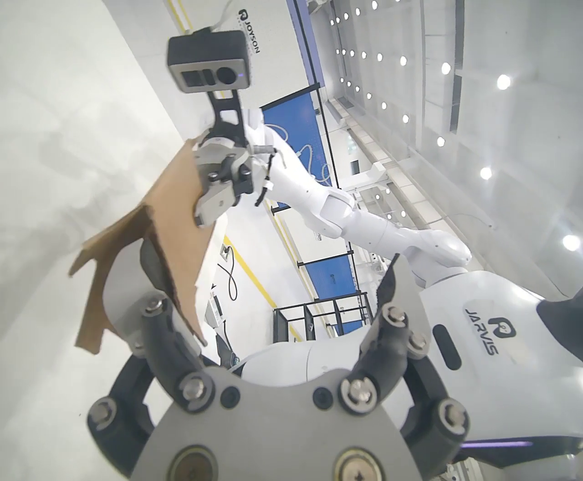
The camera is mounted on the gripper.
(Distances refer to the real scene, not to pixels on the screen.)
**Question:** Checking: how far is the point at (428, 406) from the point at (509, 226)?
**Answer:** 5.12 metres

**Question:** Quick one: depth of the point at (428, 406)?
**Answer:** 0.06 metres

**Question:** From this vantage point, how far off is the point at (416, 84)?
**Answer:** 4.33 metres

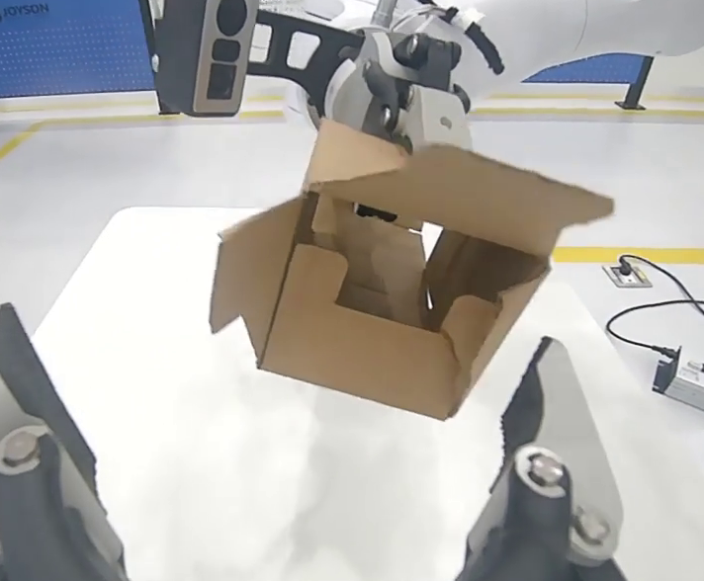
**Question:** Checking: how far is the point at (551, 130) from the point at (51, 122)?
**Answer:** 3.03 metres

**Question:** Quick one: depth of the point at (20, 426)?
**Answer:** 0.08 metres

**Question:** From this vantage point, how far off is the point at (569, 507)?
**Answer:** 0.08 metres

